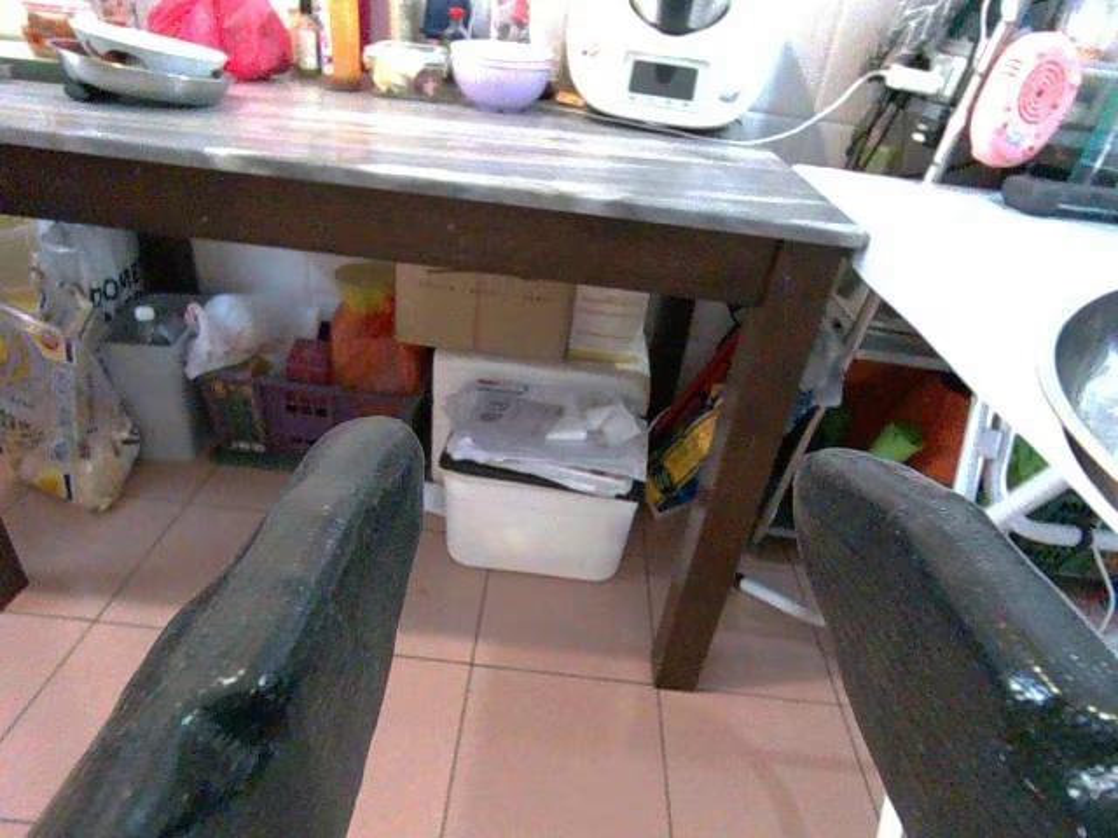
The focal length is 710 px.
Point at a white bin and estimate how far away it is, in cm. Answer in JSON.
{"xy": [537, 496], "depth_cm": 107.5}
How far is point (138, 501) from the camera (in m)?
1.226
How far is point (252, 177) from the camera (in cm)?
65.0
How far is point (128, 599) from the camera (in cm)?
105.2
